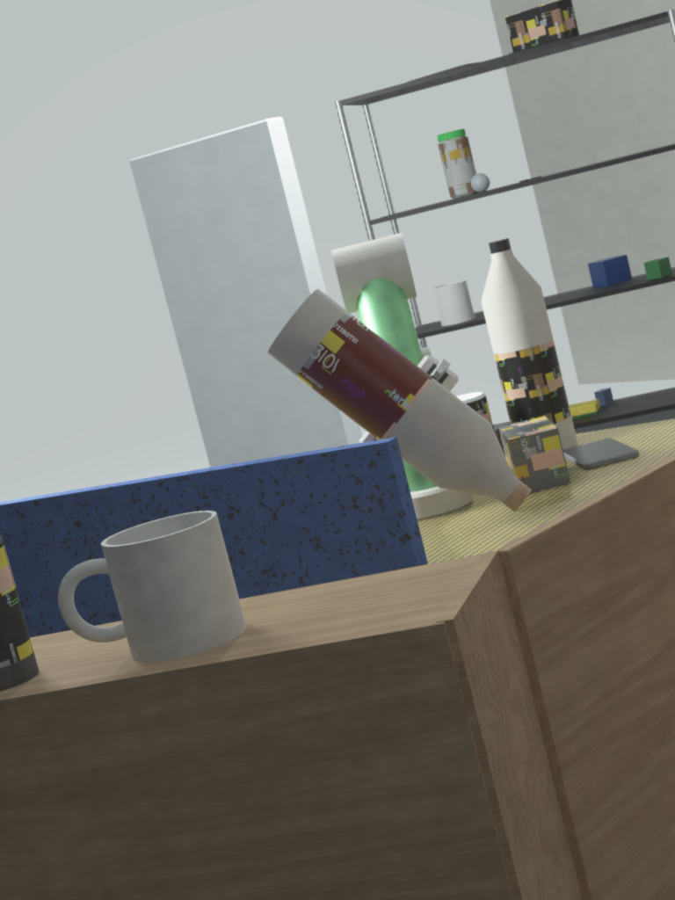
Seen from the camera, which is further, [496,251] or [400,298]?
[496,251]

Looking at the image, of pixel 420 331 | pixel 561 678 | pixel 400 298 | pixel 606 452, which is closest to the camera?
pixel 561 678

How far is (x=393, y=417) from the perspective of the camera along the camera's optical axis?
1.770m

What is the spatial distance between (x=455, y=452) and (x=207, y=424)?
253.5 centimetres

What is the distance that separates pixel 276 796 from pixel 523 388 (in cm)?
143.8

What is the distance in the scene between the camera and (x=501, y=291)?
2.405 meters

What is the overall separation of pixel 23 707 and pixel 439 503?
3.747 feet

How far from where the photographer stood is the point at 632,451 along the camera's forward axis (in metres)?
2.242

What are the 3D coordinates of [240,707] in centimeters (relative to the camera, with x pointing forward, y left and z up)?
(104.1, 6.0, -15.8)

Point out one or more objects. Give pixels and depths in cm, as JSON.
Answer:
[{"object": "phone", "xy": [599, 453], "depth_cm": 228.3}]

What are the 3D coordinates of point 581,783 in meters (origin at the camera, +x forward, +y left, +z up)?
(1.180, -0.170, -0.232)

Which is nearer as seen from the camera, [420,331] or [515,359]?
[515,359]

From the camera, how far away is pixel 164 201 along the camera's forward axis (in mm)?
4159

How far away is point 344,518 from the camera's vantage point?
1.594 m

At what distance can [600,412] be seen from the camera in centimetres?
361.0

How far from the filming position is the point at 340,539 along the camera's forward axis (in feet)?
5.258

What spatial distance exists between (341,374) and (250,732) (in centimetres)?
77.4

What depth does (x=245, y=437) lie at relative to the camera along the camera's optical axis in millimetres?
4211
